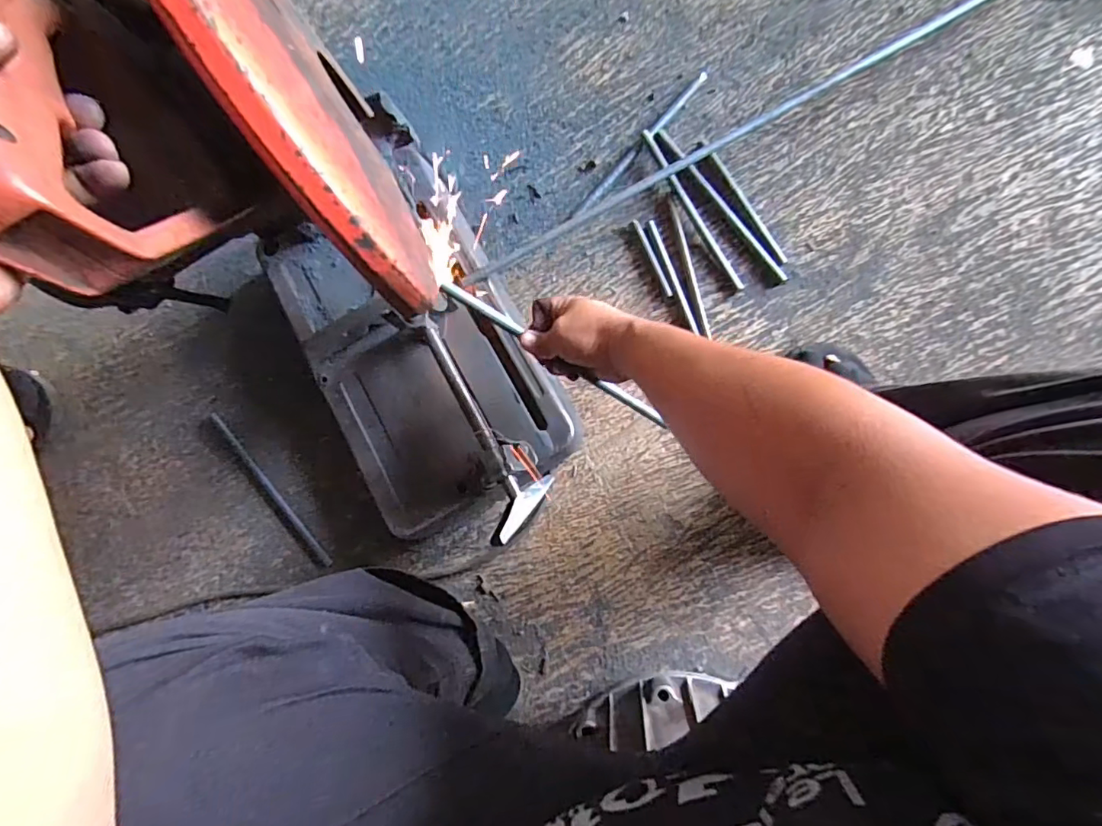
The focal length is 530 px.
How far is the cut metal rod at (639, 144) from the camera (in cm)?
69.6
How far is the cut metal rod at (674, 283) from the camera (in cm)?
67.0
